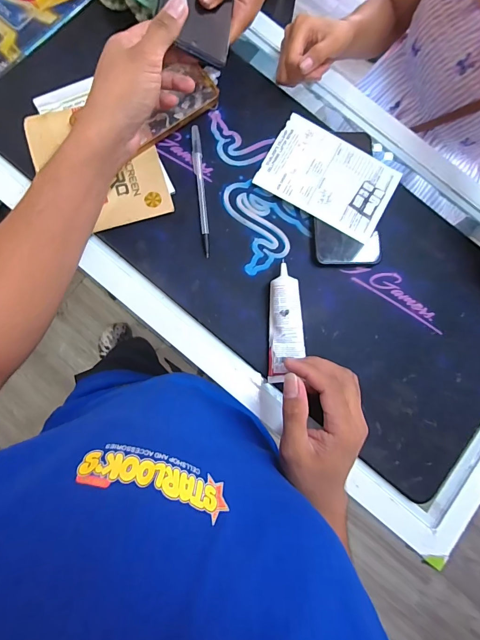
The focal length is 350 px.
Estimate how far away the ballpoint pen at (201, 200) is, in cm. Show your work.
Edge pixels: (193, 125), (206, 258)
Actual size across the line of sight ≈ 15.8 cm
Apparent size = √((206 - 193)² + (258 - 125)²) = 134 px
Distance from the camera = focal length × actual size / apparent size = 350 × 15.8 / 134 = 41.3 cm
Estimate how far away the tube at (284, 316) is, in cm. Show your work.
Edge pixels: (283, 262), (282, 383)
Actual size across the line of sight ≈ 13.3 cm
Apparent size = √((283 - 282)² + (383 - 262)²) = 121 px
Distance from the camera = focal length × actual size / apparent size = 350 × 13.3 / 121 = 38.5 cm
